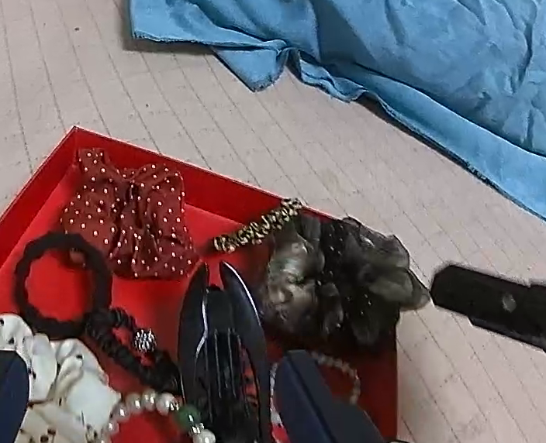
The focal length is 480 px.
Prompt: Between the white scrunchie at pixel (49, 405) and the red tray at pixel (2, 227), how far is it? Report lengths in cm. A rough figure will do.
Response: 11 cm

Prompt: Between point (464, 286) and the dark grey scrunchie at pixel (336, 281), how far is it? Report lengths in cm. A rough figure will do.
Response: 11 cm

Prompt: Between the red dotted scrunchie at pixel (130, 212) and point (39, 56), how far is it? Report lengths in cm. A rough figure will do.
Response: 26 cm

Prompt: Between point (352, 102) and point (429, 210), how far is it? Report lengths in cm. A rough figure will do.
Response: 18 cm

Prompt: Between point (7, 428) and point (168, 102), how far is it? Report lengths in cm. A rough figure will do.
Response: 37 cm

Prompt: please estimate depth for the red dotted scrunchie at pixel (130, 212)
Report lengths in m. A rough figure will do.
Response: 0.28 m

